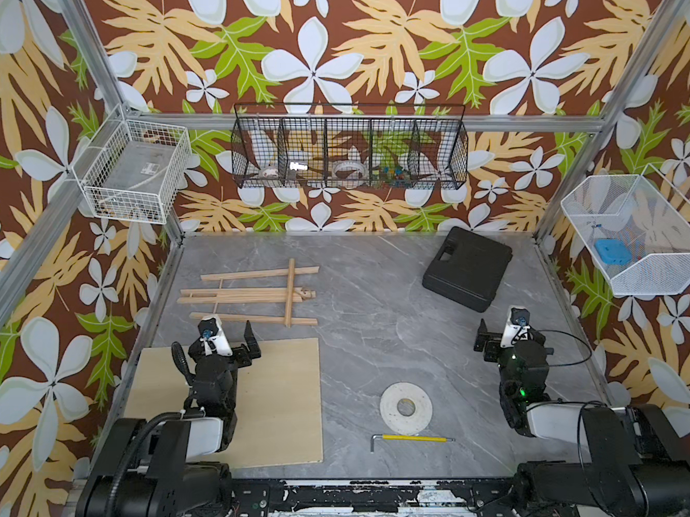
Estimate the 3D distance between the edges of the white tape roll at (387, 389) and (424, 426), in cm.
11.3
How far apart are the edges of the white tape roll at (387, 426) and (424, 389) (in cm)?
12.3
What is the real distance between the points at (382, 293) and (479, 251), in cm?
31.0
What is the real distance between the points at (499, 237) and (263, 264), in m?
0.764
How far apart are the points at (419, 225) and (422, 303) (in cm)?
30.5
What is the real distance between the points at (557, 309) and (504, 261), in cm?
19.3
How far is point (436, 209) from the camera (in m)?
1.204
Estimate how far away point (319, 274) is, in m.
1.127
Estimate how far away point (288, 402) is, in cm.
92.6
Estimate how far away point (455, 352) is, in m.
0.978
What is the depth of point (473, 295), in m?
1.007
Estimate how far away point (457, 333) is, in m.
1.013
